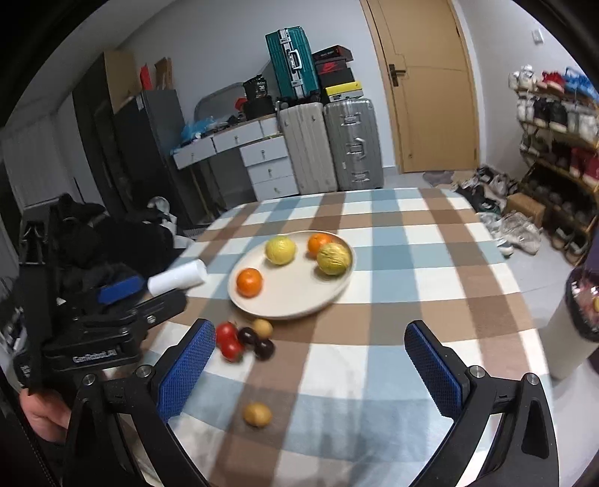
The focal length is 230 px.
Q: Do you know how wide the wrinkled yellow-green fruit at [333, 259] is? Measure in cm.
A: 5 cm
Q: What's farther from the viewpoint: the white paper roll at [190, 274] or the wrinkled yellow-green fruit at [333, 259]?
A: the white paper roll
